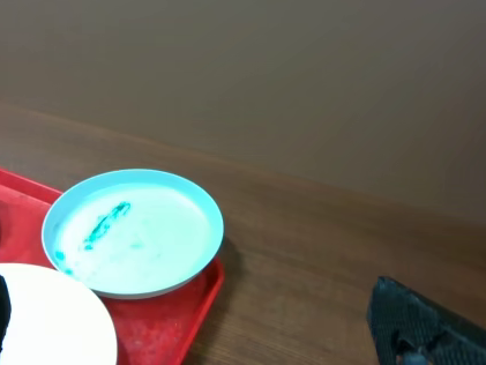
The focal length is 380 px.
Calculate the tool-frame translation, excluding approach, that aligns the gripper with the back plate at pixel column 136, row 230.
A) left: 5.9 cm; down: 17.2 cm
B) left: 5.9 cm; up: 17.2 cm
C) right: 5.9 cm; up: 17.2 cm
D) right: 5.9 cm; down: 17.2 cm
A

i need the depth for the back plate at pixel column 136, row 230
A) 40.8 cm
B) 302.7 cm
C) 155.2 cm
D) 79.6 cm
A

